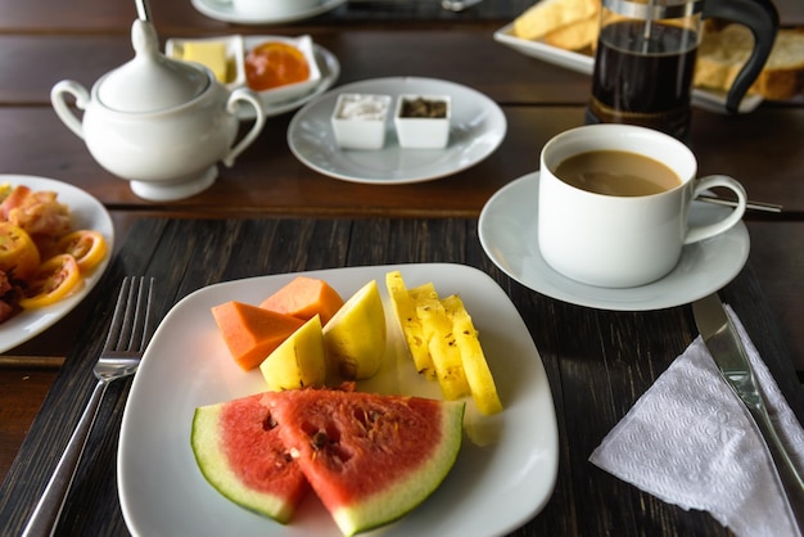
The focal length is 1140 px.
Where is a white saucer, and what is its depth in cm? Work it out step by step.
Pixel: (540, 278)
Opposite edges: (480, 237), (735, 275)
Span in the image = sqrt((735 - 480)^2 + (275 - 237)^2) = 258 px
Real span ≈ 14.6 cm
Depth = focal length * real span / span in the image = 1140 * 14.6 / 258 = 64.5 cm
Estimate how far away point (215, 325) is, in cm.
61.0
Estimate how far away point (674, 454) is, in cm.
54.9
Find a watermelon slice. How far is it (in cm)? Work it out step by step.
Pixel: (248, 456)
Opposite edges: (209, 405), (292, 515)
Span in the image = sqrt((292 - 209)^2 + (515 - 405)^2) = 138 px
Real span ≈ 6.4 cm
Depth = focal length * real span / span in the image = 1140 * 6.4 / 138 = 52.9 cm
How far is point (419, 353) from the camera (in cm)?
57.9
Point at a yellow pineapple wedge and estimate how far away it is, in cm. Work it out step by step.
Pixel: (473, 357)
Opposite edges: (451, 296), (492, 413)
Span in the image = sqrt((492 - 451)^2 + (413 - 296)^2) = 124 px
Real span ≈ 6.0 cm
Depth = focal length * real span / span in the image = 1140 * 6.0 / 124 = 55.2 cm
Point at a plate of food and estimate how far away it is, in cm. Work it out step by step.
Pixel: (391, 157)
Opposite edges: (288, 141), (506, 126)
Span in the image = sqrt((506 - 288)^2 + (141 - 126)^2) = 219 px
Real span ≈ 15.2 cm
Depth = focal length * real span / span in the image = 1140 * 15.2 / 219 = 79.1 cm
